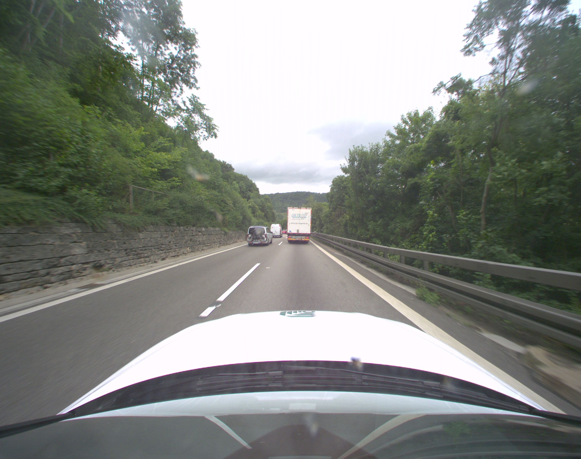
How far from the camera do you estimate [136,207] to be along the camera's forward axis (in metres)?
9.90

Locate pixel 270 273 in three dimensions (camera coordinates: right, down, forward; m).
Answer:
(-0.83, 1.54, 7.51)

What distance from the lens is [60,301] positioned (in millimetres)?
4753

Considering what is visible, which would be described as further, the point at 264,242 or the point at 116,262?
the point at 264,242

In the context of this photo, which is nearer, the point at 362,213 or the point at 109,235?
the point at 109,235

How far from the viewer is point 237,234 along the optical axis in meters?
25.0

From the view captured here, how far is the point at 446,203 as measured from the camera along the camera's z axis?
38.4 feet

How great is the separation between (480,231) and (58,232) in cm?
1477

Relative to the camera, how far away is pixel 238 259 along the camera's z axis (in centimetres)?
1095

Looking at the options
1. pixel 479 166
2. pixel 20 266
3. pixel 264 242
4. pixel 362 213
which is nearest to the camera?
pixel 20 266

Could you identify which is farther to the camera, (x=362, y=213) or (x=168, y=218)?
(x=362, y=213)

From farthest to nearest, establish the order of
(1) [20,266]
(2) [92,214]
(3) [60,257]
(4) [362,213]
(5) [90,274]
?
(4) [362,213] > (2) [92,214] > (5) [90,274] > (3) [60,257] > (1) [20,266]

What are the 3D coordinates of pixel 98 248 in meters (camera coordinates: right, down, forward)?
(-6.50, 0.67, 7.22)

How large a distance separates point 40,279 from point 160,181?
822cm

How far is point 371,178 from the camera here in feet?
65.7

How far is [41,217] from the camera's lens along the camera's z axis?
571 cm

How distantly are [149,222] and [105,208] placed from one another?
2.14m

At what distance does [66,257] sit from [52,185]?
2.00 m

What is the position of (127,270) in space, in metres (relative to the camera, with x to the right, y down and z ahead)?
(-6.23, 1.56, 8.09)

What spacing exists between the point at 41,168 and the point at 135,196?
13.5ft

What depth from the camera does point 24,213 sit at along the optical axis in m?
5.36

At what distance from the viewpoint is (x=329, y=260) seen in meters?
10.7

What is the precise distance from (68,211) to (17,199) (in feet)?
4.26
